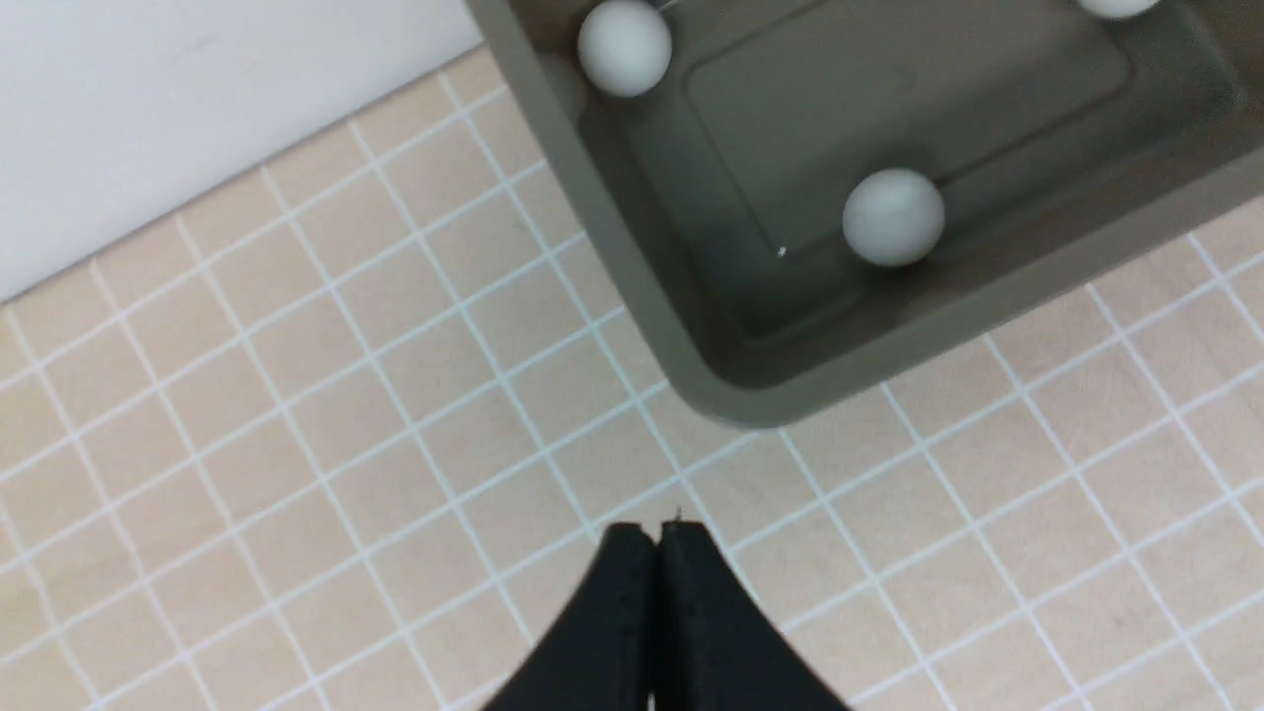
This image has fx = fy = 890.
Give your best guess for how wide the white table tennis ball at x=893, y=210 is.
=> Looks like 4.1 cm.
